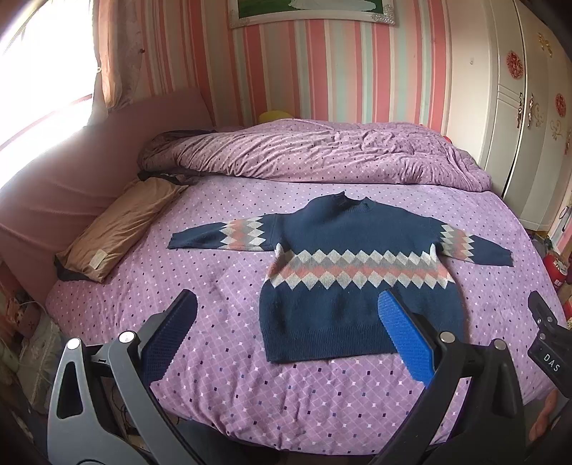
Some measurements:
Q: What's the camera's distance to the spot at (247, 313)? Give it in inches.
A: around 20.0 in
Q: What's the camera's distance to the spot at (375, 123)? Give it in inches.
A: around 56.7 in
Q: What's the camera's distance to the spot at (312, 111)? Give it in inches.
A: around 65.6 in
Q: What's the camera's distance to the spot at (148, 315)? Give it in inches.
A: around 19.6 in
